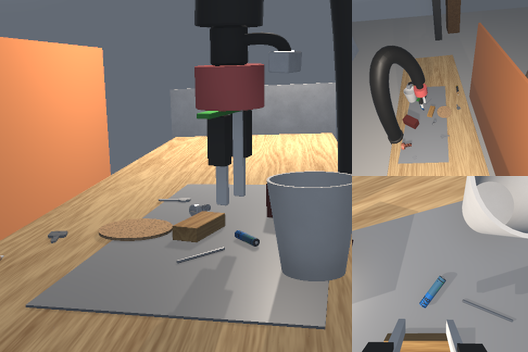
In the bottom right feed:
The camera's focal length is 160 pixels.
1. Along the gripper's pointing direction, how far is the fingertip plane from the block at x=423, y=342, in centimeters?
3 cm.
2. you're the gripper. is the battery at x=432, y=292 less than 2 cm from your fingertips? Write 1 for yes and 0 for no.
0
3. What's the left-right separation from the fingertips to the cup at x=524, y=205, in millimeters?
Right by 107 mm.
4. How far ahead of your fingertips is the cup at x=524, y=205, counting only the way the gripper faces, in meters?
0.02 m.
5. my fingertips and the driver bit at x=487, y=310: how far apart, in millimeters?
90 mm.
